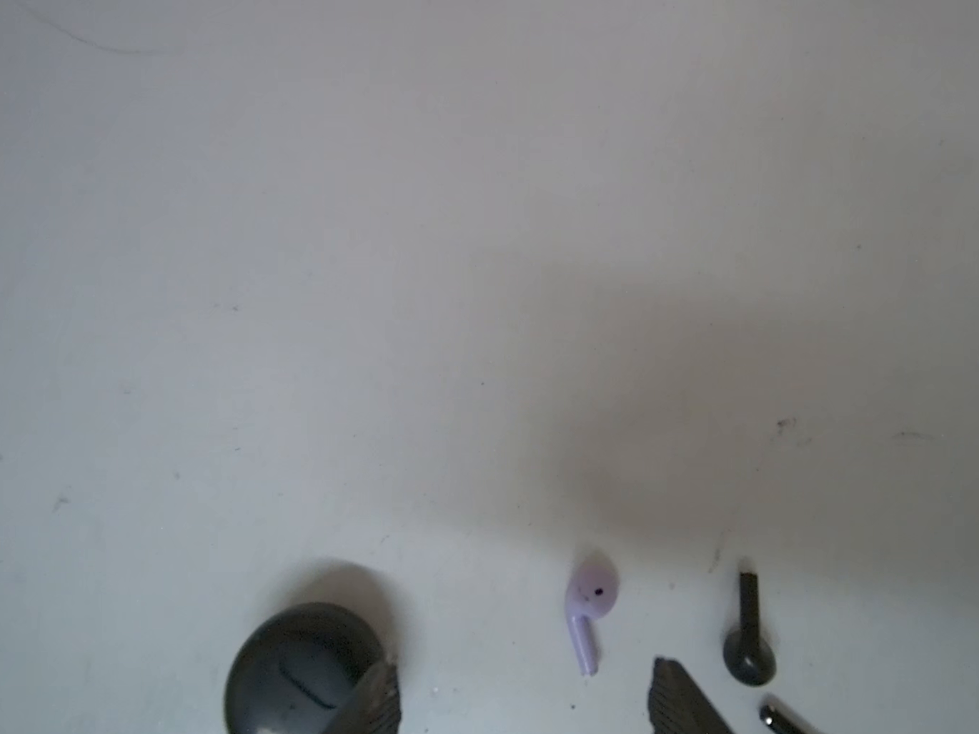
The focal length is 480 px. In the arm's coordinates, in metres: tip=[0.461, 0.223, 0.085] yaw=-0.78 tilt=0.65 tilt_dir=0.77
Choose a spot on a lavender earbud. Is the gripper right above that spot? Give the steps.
Lavender earbud: at (589, 601)
Going straight down, the gripper lands at: (516, 614)
Offset right in the picture: about 0.025 m
Offset up in the picture: about 0.004 m
Picture right, in the arm's axes = (cos(yaw), sin(yaw)) = (cos(-0.78), sin(-0.78)) = (0.711, -0.703)
Picture up, in the arm's axes = (-sin(yaw), cos(yaw)) = (0.703, 0.711)
Move = offset right * picture right + offset up * picture up = 0.025 * (0.711, -0.703) + 0.004 * (0.703, 0.711) = (0.021, -0.015) m
Goal = tip + move = (0.461, 0.223) + (0.021, -0.015) = (0.482, 0.208) m
Length of the move = sqrt(0.021^2 + (-0.015)^2) = 0.026 m
Lined up (within 0.02 m)? 0.026 >= 0.02, so no
